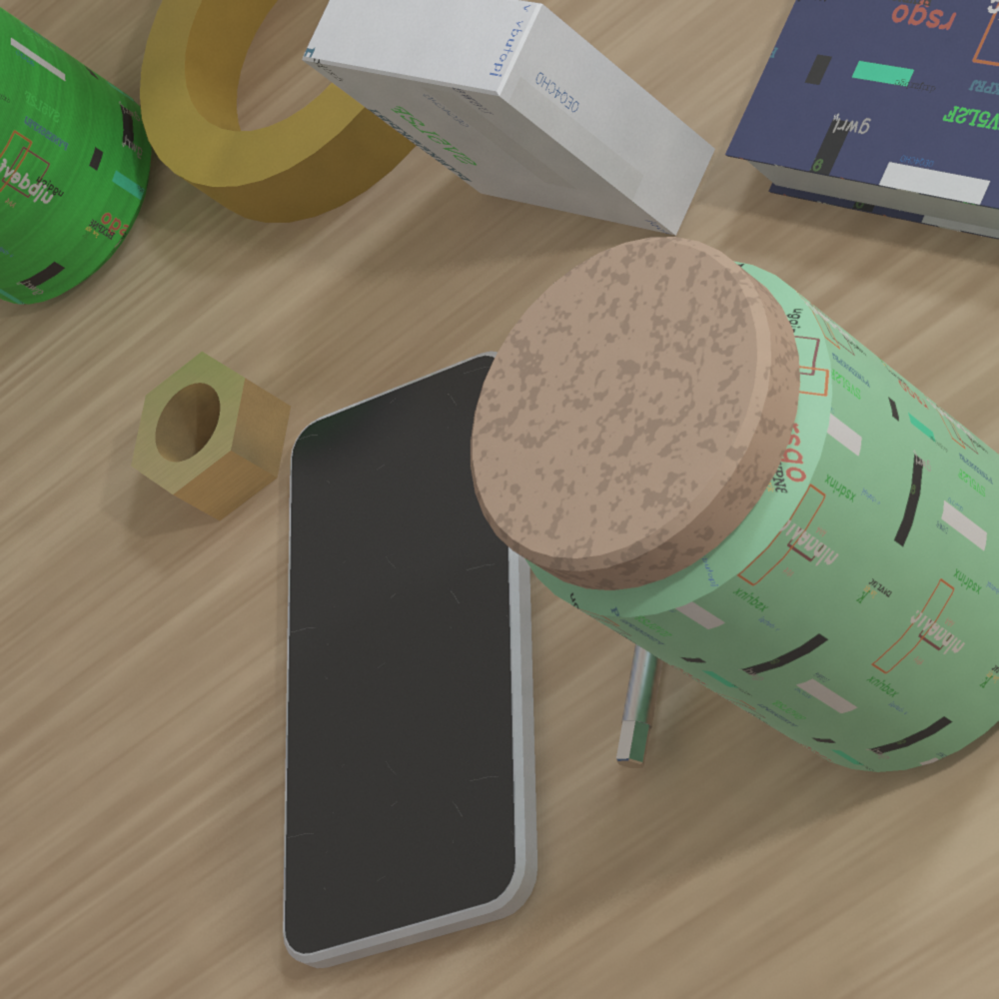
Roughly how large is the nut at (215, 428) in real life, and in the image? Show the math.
Physical span ~ 3.8 cm
Edges: (175, 495), (246, 379)
Span in pixels = sqrt((246 - 175)**2 + (495 - 379)**2) = 136 px
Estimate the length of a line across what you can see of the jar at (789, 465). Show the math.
Physical span ~ 7.9 cm
Edges: (669, 664), (863, 345)
Span in pixels = sqrt((863 - 669)**2 + (664 - 345)**2) = 373 px
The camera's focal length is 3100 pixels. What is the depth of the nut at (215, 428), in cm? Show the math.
Depth = focal length * physical span / span in pixels = 3100 * 3.8 / 136 = 86.6 cm
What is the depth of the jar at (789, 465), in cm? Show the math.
Depth = focal length * physical span / span in pixels = 3100 * 7.9 / 373 = 65.7 cm
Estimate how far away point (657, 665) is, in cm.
75.2
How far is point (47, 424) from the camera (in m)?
0.947
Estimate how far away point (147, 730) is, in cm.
86.8
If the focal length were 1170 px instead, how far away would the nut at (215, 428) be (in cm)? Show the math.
Depth = focal length * physical span / span in pixels = 1170 * 3.8 / 136 = 32.7 cm
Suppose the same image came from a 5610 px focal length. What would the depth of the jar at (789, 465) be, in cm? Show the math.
Depth = focal length * physical span / span in pixels = 5610 * 7.9 / 373 = 118.8 cm
